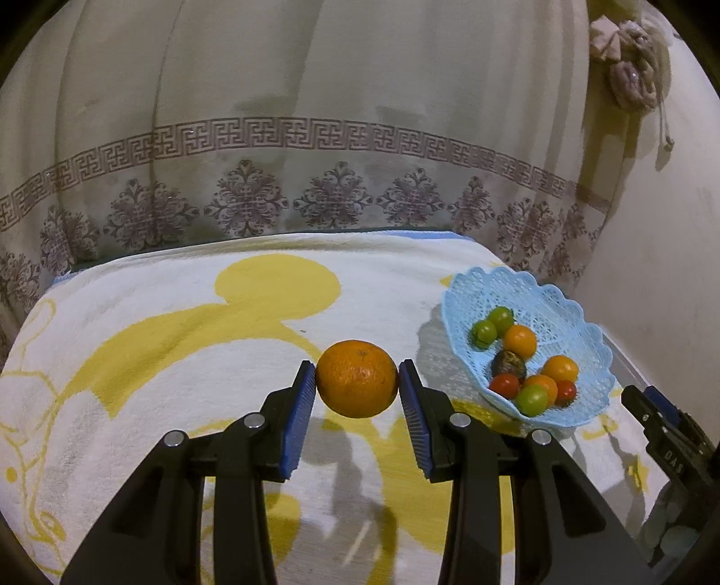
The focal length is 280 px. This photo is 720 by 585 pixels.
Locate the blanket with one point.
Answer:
(180, 342)

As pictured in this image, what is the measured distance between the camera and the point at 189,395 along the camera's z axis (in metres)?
0.190

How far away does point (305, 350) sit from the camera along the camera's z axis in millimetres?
251

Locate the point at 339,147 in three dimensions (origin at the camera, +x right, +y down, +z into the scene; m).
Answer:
(-0.028, -0.235, 0.392)

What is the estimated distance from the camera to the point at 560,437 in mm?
185

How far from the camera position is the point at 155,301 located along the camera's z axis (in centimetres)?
25.7

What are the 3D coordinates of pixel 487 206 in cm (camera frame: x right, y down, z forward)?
(29.9, -20.7, 56.2)

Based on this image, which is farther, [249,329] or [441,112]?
[441,112]

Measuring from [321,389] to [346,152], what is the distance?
0.393m

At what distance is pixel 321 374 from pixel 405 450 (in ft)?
0.397

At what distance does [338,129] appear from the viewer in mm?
371

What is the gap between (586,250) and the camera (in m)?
0.721

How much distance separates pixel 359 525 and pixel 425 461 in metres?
0.125

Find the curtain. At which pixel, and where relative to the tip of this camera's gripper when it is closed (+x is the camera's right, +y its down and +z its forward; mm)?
(315, 135), offset (-62, -279, 236)

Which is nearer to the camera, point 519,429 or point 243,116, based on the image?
point 519,429

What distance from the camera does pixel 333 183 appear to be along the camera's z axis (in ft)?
1.413

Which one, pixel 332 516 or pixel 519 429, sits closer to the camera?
pixel 332 516

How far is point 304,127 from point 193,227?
0.772ft

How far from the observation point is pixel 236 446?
0.064m
